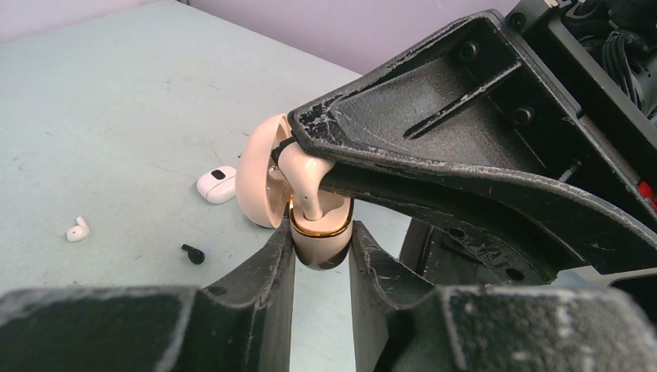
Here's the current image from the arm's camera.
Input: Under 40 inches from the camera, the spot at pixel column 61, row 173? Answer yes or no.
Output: yes
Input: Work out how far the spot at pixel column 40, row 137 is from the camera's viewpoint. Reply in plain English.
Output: Maybe 16.4 inches.
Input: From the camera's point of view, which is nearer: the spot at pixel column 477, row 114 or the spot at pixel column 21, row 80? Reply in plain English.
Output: The nearer one is the spot at pixel column 477, row 114.
